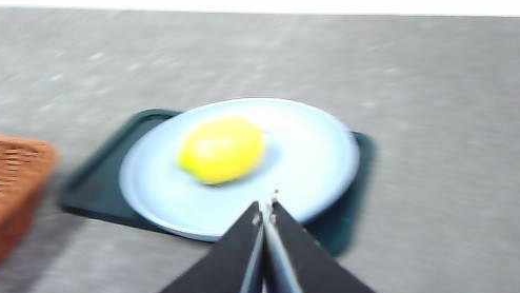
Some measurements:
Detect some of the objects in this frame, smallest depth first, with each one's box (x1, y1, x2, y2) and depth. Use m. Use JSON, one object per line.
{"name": "yellow lemon", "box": [178, 116, 265, 184], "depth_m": 0.380}
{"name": "dark green tray", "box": [58, 110, 374, 255], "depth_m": 0.423}
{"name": "light blue plate", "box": [120, 98, 359, 240], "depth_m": 0.428}

